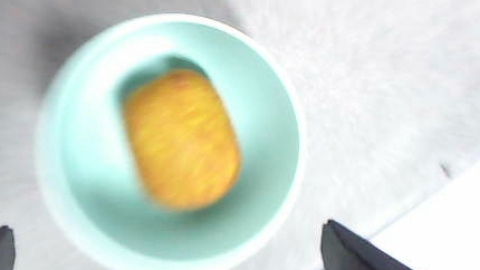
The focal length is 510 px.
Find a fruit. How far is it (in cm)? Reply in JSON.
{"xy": [180, 132], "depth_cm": 24.6}
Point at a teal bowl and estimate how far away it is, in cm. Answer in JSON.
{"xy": [96, 198], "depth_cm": 26.8}
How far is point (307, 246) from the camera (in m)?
0.30
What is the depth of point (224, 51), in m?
0.27
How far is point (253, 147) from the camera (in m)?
0.28
